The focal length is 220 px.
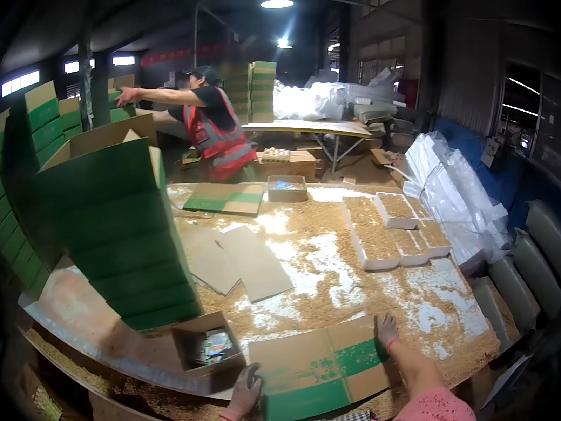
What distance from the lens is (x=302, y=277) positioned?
0.818 metres

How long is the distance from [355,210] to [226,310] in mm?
782

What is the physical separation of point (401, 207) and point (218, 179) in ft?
3.513

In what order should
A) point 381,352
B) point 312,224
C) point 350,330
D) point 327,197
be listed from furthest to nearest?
point 327,197
point 312,224
point 350,330
point 381,352

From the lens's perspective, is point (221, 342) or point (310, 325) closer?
point (221, 342)

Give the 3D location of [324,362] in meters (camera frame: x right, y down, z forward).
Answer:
(0.131, 0.451, 0.512)

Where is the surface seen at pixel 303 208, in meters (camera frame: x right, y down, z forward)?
(0.128, -0.010, 1.204)

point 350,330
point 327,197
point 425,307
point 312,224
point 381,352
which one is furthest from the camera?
point 327,197

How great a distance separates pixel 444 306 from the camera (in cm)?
64.8

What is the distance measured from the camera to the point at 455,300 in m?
0.665

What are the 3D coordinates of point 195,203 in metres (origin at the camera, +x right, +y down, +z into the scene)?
(-0.484, -0.039, 1.159)

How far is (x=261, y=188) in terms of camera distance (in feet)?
4.382

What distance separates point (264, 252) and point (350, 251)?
38.8 centimetres

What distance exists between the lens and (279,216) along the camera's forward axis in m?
1.144

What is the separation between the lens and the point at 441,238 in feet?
2.928

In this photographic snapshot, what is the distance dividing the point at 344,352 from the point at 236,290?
1.439ft

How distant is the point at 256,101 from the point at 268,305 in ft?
9.308

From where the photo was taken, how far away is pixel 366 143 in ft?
10.789

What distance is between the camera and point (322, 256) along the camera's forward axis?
0.917 metres

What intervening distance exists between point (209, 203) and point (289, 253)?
547mm

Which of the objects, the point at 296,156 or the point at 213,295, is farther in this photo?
the point at 296,156

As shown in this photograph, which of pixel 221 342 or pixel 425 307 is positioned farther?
pixel 425 307

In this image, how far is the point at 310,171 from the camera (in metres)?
2.232
